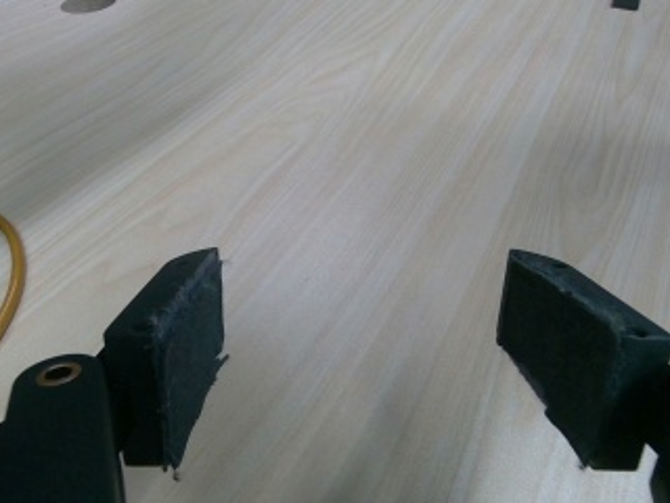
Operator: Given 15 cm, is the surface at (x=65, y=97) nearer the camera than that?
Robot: no
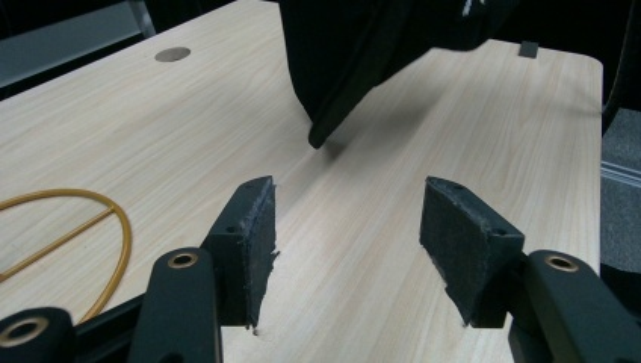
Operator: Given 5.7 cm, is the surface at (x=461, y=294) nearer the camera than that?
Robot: no
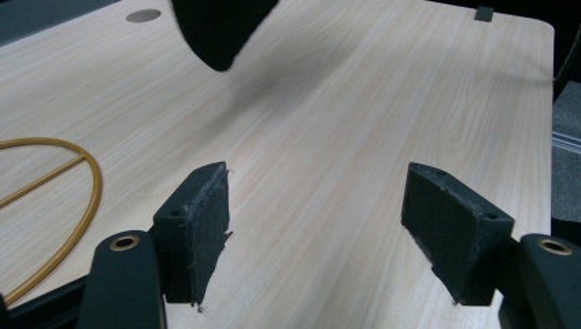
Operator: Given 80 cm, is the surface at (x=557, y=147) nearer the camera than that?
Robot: no
